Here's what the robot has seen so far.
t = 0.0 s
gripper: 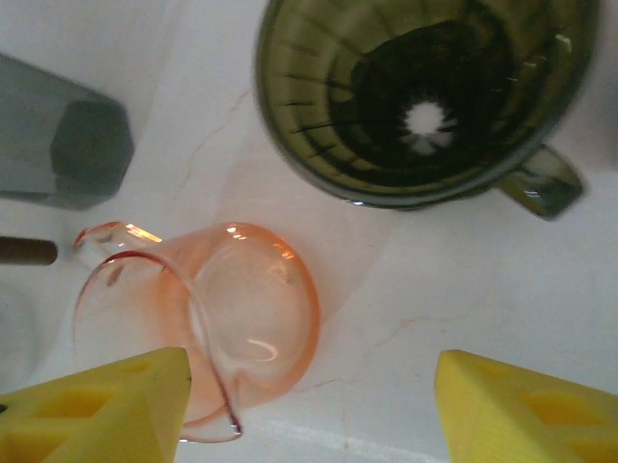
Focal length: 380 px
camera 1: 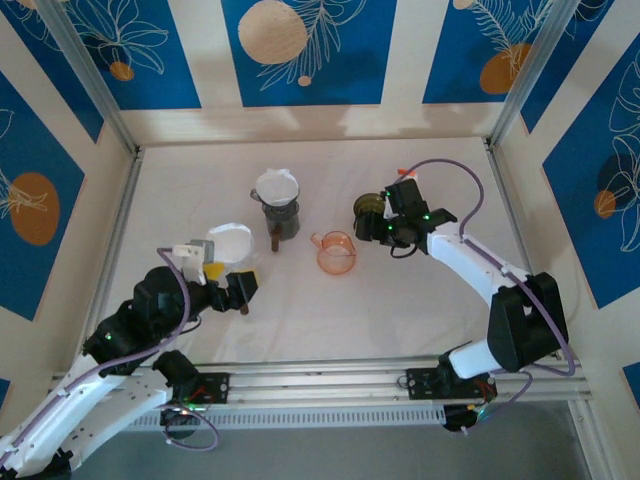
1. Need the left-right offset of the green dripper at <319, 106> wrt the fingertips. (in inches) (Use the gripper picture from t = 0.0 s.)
Right: 0.1 inches.
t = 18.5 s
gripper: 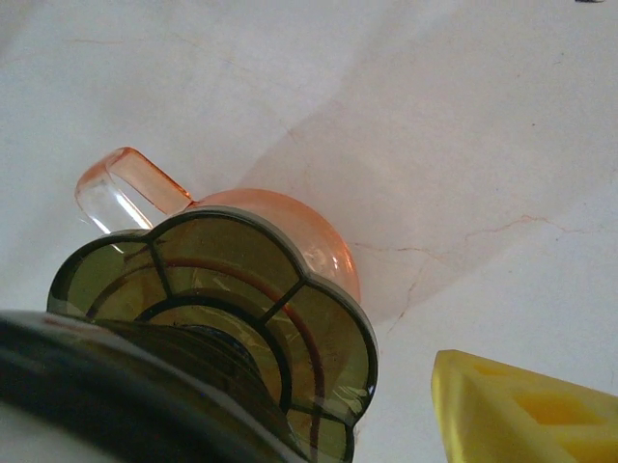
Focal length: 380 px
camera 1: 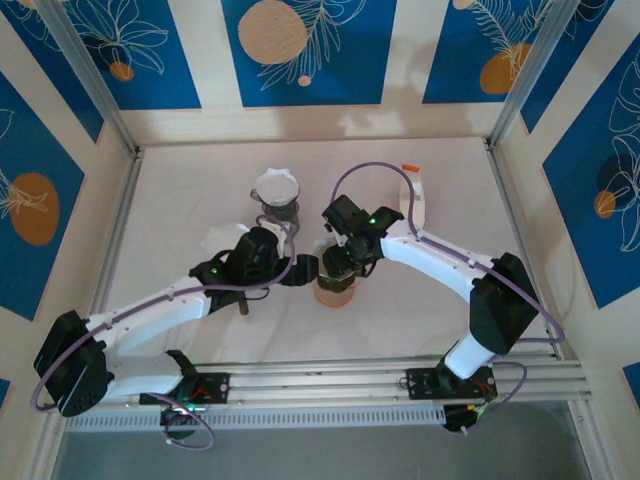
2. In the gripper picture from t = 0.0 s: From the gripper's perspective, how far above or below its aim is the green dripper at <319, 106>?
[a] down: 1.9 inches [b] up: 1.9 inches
[b]
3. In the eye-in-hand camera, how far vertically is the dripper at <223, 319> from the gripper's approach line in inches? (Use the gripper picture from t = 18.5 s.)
Up: 0.2 inches.
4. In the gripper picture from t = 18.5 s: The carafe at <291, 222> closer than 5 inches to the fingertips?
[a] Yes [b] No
[a]
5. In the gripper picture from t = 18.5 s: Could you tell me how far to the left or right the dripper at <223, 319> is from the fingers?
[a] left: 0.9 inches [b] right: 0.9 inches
[a]
